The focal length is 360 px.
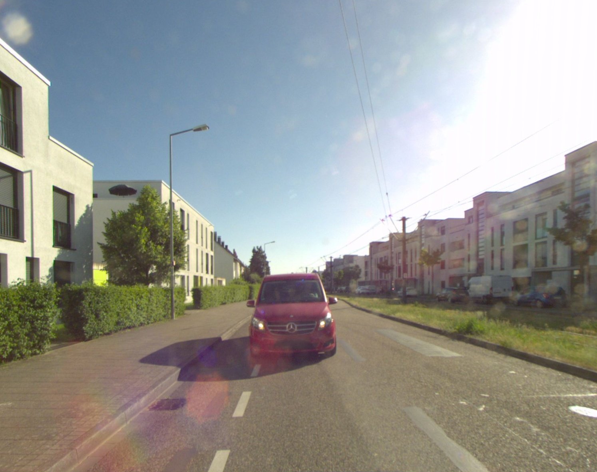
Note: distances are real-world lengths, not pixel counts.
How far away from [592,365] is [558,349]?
2453 mm

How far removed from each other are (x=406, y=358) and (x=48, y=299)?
7.84m

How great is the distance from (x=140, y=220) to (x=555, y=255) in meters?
36.2

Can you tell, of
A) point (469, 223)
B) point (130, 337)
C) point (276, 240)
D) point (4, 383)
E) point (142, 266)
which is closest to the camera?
point (4, 383)

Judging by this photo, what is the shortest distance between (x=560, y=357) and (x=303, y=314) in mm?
4828

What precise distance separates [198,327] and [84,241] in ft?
22.2

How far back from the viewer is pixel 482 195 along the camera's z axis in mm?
47887

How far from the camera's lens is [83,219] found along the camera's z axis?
52.4 ft

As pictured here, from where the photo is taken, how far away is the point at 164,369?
22.6ft

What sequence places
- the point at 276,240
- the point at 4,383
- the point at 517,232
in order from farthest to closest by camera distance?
the point at 276,240, the point at 517,232, the point at 4,383

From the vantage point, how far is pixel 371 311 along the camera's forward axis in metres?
20.0

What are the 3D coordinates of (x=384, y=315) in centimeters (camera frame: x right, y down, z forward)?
(409, 385, 1712)

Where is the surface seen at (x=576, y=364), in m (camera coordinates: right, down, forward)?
(4.63, 2.16, 5.92)

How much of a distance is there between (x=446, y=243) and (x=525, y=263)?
21409 mm

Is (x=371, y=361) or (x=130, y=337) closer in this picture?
(x=371, y=361)

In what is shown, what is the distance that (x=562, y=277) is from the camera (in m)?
33.5

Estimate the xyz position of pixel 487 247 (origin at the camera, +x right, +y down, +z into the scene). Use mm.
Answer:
(23409, 1706, 46032)

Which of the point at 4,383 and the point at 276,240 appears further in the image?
the point at 276,240

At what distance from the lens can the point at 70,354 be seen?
798 centimetres

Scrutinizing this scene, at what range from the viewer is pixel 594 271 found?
2699cm

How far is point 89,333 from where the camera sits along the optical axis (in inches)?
365

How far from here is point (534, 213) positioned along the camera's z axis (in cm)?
3823

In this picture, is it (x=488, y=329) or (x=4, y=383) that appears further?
(x=488, y=329)
